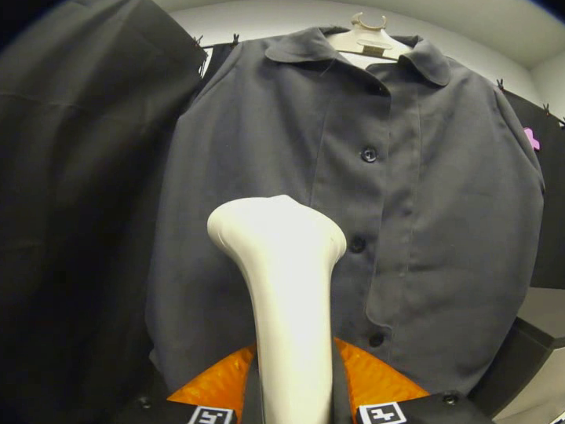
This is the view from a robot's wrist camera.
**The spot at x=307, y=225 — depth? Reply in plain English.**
Approximately 14.1 cm.

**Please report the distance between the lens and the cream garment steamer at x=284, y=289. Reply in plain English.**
Somewhere near 11.5 cm.

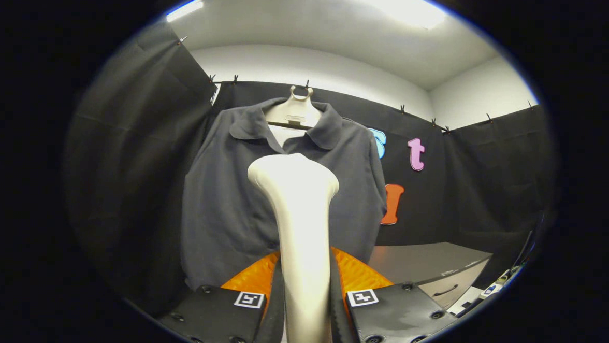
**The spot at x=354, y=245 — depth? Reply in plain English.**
Approximately 32.3 cm.

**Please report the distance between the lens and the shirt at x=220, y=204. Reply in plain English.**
Somewhere near 31.6 cm.

